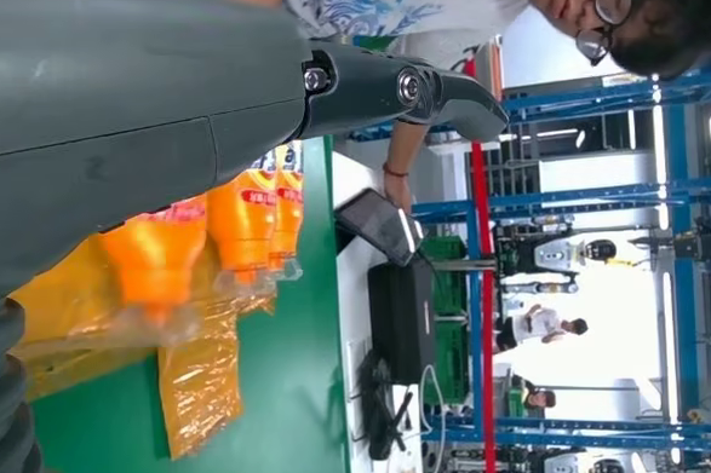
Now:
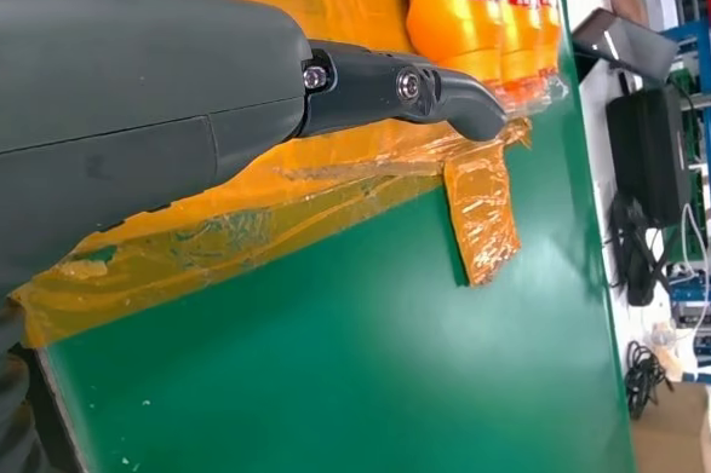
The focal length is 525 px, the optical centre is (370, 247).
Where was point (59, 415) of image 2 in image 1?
out of view
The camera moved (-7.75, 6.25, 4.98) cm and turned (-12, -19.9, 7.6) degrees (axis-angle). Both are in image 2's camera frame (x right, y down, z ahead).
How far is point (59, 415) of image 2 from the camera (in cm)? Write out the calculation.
Match in image 1: out of view, so can't triangulate
Depth by eye: about 21.7 cm
